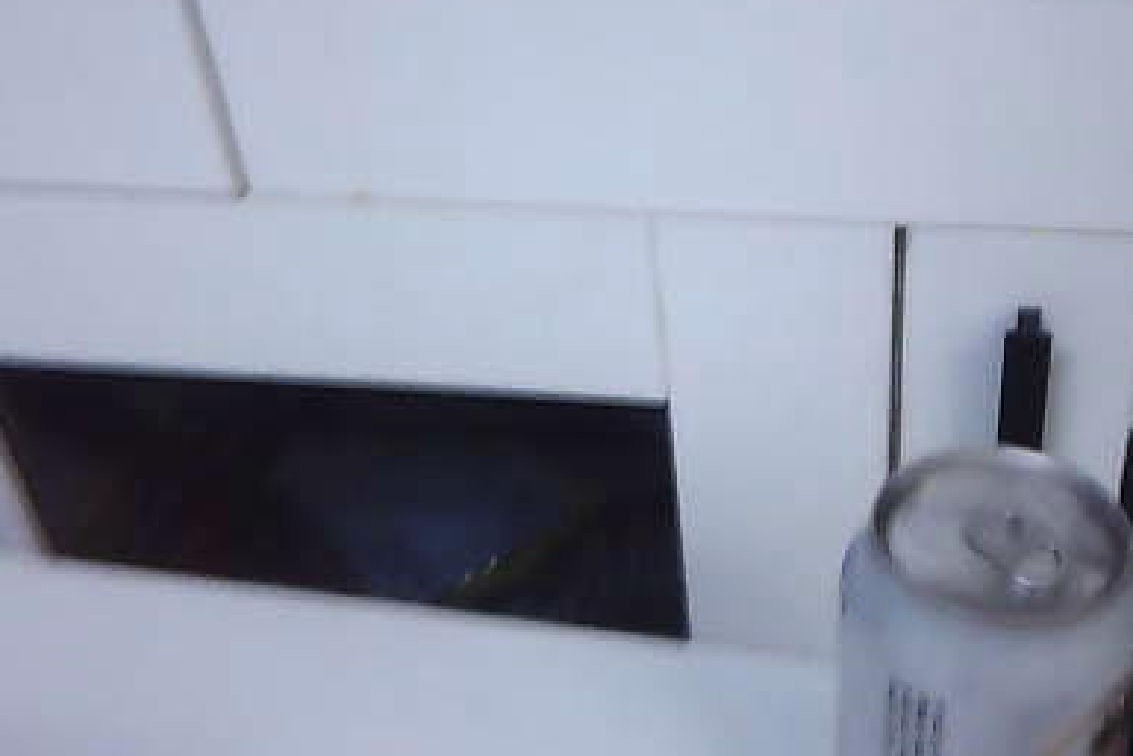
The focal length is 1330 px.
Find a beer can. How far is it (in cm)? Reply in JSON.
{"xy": [990, 592], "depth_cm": 26.8}
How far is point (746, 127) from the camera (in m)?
0.367
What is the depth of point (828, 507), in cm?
43.9
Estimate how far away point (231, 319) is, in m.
0.440
